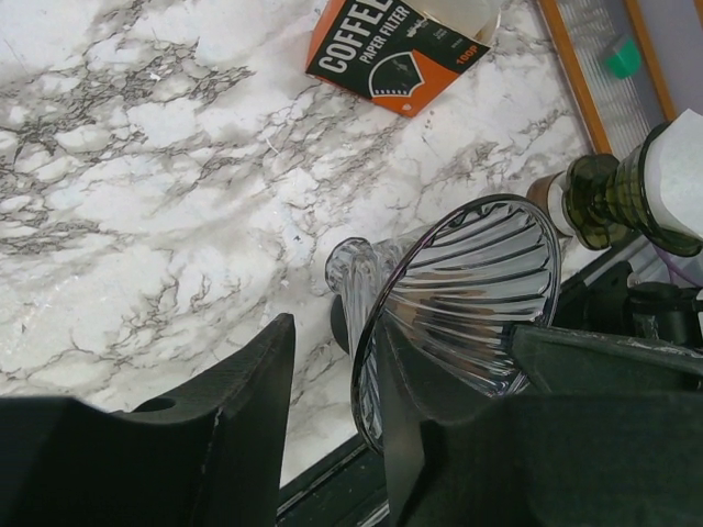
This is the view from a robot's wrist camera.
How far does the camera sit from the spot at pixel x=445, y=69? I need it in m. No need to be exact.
0.40 m.
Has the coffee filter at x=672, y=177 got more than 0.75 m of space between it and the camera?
no
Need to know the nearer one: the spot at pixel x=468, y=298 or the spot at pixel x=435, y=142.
The spot at pixel x=468, y=298 is the nearer one.
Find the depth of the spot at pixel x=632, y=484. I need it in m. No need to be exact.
Somewhere near 0.03 m.
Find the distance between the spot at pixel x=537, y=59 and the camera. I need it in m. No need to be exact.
Close to 0.58 m.
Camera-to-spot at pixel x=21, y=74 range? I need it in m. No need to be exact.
Close to 0.35 m.
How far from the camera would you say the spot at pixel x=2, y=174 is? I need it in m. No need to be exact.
I'd say 0.34 m.
